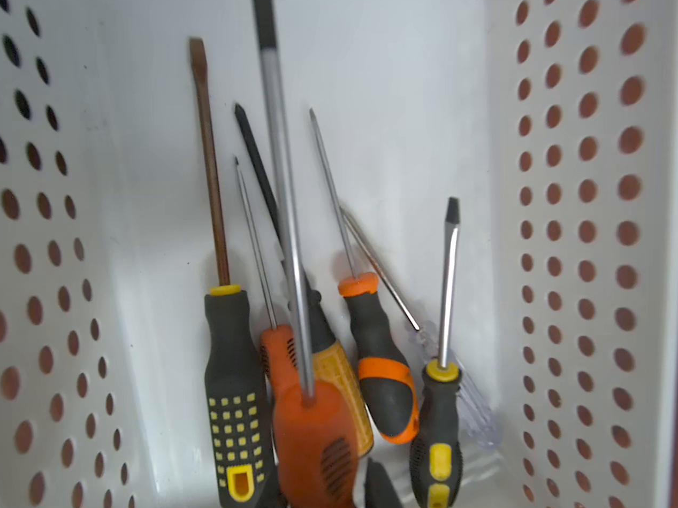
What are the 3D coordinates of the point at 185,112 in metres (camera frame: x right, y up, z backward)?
(-0.068, 0.058, -0.160)

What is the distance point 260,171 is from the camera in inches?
6.50

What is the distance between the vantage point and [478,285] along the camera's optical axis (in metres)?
0.200

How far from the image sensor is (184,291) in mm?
166

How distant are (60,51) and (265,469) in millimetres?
179

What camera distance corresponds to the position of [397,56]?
179mm

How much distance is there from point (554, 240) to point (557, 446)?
3.63 inches

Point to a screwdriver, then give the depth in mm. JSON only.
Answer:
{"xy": [312, 441], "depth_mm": 68}

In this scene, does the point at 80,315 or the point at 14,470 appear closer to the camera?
the point at 14,470

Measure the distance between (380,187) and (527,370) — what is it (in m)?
0.116

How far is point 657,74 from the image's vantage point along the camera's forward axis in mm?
119

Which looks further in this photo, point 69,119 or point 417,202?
point 417,202

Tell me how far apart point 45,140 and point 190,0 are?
8.2 centimetres

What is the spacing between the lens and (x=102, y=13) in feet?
0.488

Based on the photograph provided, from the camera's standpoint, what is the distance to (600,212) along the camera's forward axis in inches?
5.47

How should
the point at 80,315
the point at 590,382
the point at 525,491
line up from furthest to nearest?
the point at 525,491, the point at 590,382, the point at 80,315

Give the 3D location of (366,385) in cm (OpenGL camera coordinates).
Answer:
(1.3, -5.9, -17.0)

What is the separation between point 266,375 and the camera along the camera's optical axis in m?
0.164
